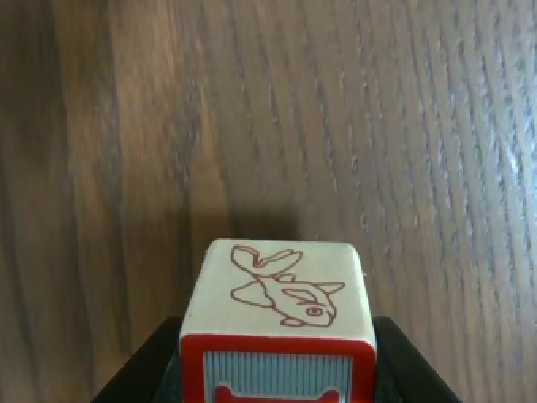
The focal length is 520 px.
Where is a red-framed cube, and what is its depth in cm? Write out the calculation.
Location: (278, 333)
Edge pixels: (179, 343), (374, 343)
Apparent span = 374 - 179 = 195 px
Real span ≈ 2.9 cm
Distance from the camera = focal length · real span / apparent span = 520 · 2.9 / 195 = 7.7 cm
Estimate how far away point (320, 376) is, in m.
0.076
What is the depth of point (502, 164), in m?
0.114
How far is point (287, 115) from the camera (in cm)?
11.8
